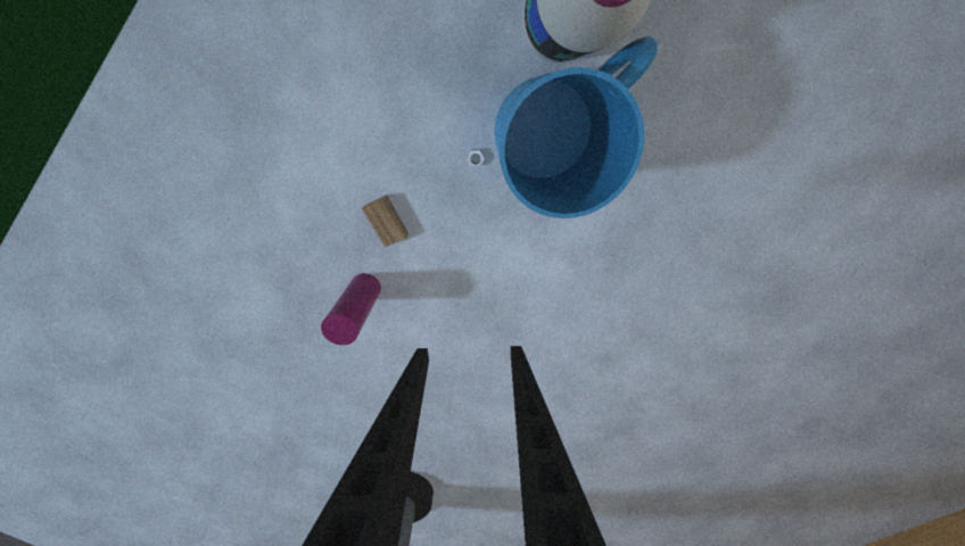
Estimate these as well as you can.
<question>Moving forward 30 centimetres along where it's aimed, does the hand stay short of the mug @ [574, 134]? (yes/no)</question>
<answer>no</answer>
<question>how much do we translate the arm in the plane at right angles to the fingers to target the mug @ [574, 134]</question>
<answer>right 7.8 centimetres, then up 5.7 centimetres</answer>
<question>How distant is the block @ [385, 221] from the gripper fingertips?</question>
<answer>21.1 centimetres</answer>
